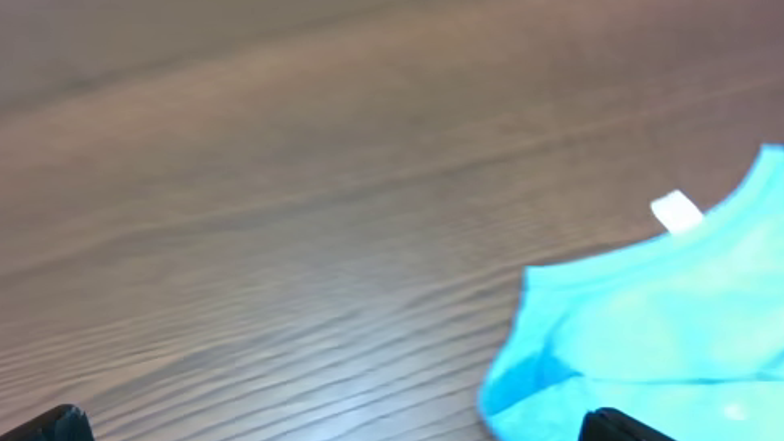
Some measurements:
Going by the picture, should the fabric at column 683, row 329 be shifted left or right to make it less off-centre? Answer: Left.
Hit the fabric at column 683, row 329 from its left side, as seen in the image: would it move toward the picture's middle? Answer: No.
